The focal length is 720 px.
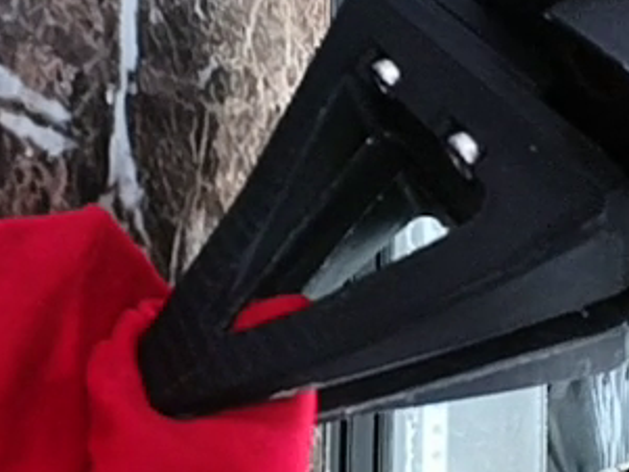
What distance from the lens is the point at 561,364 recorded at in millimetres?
108

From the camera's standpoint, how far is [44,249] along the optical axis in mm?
104

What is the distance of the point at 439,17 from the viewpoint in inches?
4.17

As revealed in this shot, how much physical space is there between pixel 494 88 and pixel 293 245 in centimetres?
4.0

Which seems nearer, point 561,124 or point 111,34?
point 561,124

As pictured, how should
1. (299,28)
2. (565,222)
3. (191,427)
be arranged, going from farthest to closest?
(299,28) > (191,427) > (565,222)

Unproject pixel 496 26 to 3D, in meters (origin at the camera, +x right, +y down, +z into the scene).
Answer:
(0.027, -0.031, 0.101)

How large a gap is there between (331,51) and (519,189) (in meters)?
0.043

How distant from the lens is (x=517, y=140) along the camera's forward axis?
0.300 ft

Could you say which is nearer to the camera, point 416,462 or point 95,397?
point 95,397

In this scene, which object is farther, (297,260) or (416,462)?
(416,462)

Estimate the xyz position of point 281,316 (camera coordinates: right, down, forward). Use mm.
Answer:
(-5, 12, 103)

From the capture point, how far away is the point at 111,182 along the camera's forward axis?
126 mm

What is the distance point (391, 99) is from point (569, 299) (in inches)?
1.65

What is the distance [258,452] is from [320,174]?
4.4cm

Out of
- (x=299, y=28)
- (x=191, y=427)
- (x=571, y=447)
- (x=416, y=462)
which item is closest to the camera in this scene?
(x=191, y=427)

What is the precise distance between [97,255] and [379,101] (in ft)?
0.171

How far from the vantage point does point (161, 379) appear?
106 millimetres

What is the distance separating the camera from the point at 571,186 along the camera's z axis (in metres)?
0.085

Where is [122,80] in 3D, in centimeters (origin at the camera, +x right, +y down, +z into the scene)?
(-3.6, -2.9, 13.0)

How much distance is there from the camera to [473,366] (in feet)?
0.345

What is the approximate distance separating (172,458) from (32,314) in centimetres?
3.0

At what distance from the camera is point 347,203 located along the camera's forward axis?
0.403 feet
